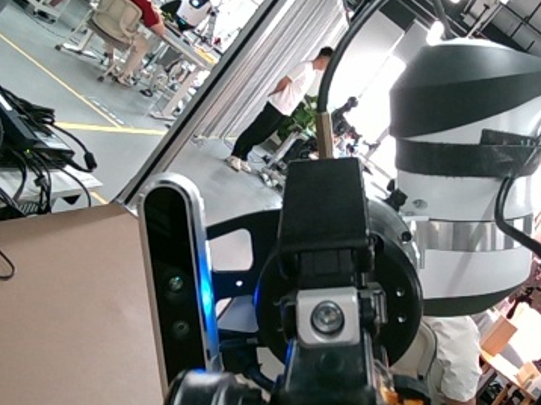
Question: Say the depth of the point at (126,191). No need to be exact.
Answer: about 1339 mm

Question: Has the point at (94,284) got more than 1500 mm of space between it and the camera?
Answer: no

Question: depth check: the point at (43,349) beyond the point at (77,236)?
Answer: no

Question: Between the point at (209,321) and the point at (227,71), what's closest to the camera?
Answer: the point at (209,321)

Question: How far from the camera would you say the point at (242,343) is? No need to be exact.
Answer: about 252 mm

Question: How far off is the point at (227,71) from the point at (209,321)? No need to be exact.
Answer: about 1093 mm

Question: How long would a straight line from the point at (126,191) to the point at (94,284) be? No need to be exact.
Answer: about 406 mm

